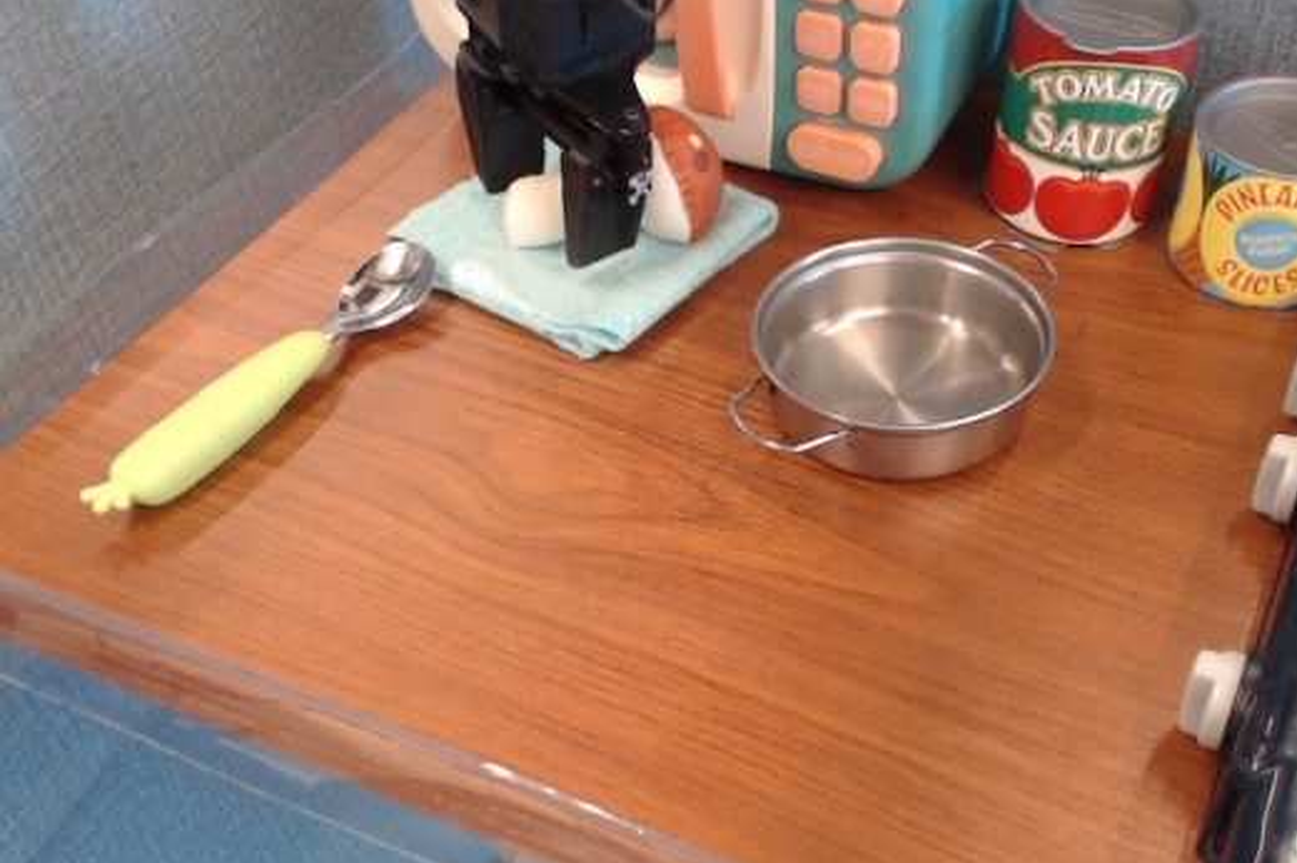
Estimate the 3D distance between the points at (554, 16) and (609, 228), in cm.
7.8
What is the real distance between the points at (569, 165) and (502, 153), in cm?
6.7
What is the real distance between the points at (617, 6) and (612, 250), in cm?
8.5
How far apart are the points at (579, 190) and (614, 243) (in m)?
0.038
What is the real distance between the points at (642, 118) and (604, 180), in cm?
2.7
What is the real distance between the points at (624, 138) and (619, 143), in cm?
0.8
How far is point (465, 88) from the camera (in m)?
0.536
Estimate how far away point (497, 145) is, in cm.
55.5
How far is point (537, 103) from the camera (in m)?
0.523
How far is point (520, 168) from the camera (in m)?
0.569
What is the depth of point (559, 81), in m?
0.501
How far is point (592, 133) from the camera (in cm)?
50.1
